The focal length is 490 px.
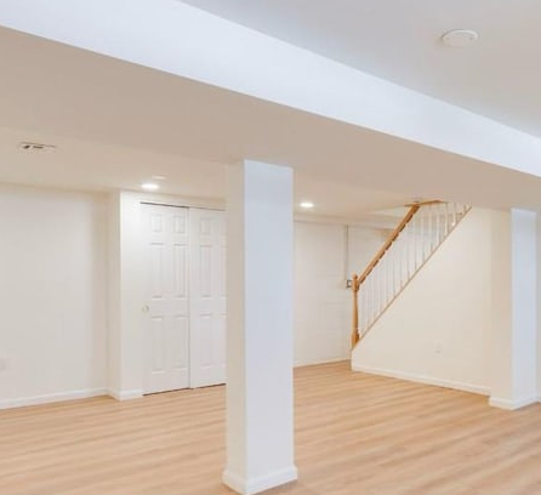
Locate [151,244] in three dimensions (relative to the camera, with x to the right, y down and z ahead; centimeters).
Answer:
(-136, -3, 554)

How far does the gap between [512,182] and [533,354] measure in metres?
2.48

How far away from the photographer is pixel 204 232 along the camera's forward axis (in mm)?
6003

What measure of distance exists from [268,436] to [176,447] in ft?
3.49

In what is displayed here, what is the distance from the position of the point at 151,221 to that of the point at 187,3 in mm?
3935

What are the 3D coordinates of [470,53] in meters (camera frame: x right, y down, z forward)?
(0.87, -0.84, 2.25)

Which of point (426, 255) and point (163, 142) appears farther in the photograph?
point (426, 255)

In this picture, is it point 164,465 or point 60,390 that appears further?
point 60,390

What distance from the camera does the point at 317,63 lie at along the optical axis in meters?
2.23

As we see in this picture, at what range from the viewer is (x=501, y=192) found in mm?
4081

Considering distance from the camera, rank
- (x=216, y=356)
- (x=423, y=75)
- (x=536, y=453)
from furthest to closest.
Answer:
(x=216, y=356) > (x=536, y=453) > (x=423, y=75)

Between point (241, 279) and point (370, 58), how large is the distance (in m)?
1.36

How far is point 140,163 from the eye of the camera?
13.3 ft

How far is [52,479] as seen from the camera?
3.01 meters

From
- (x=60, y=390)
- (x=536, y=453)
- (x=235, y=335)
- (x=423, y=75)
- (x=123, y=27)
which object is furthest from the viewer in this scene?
(x=60, y=390)

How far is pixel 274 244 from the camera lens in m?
3.07

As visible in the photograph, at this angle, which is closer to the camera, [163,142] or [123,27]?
[123,27]

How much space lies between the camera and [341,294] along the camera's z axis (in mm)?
7922

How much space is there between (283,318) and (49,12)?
2.10m

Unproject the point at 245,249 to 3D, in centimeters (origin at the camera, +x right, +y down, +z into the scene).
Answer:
(-15, 1, 293)

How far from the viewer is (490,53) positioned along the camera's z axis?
226cm

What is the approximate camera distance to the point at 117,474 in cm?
310

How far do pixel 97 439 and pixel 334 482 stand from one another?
6.43ft
